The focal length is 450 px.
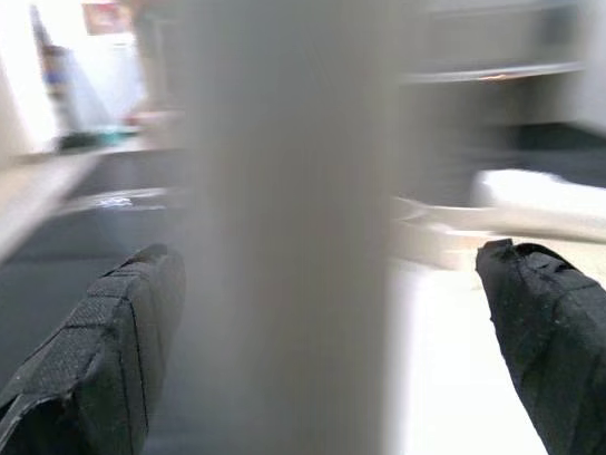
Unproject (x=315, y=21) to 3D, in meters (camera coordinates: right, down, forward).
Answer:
(0.002, -0.036, 0.078)

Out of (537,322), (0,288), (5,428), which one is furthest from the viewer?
(0,288)

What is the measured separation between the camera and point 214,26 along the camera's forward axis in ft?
0.26

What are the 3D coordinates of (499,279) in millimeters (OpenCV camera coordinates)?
(39, 10, 90)

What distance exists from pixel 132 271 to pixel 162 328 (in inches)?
0.53

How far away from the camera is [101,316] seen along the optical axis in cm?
7.3

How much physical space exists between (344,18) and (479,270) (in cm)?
5.9

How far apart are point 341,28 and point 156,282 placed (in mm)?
59

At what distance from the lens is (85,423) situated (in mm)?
62

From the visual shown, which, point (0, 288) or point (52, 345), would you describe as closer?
point (52, 345)

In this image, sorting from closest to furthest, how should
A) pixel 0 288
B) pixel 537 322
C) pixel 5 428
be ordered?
pixel 5 428
pixel 537 322
pixel 0 288

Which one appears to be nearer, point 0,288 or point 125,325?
point 125,325

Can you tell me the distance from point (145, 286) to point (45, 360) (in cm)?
2.2

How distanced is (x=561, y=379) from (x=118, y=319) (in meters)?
0.07

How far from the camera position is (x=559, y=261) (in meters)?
0.09

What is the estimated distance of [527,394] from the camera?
81 mm

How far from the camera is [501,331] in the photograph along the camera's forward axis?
0.09 meters

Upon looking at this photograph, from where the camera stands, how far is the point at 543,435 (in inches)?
3.14

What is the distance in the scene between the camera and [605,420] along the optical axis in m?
0.06

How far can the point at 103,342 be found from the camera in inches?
2.69

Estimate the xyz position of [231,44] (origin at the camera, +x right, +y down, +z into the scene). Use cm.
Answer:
(-1.3, -3.3, 8.1)

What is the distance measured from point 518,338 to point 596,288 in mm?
16
